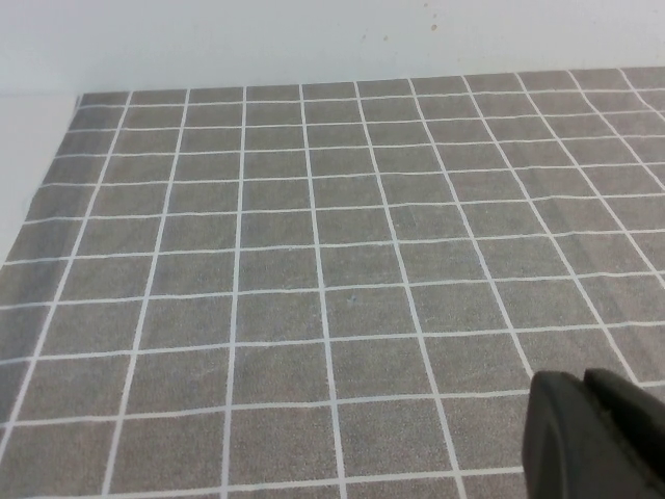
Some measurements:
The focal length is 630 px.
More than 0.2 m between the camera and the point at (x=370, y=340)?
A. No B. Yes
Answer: B
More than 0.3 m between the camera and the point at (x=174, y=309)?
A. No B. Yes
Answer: B
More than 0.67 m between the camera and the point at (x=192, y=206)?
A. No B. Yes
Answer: A
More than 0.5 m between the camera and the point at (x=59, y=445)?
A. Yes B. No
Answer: B
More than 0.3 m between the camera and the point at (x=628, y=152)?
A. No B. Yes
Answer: B
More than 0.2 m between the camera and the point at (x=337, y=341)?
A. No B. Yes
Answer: B
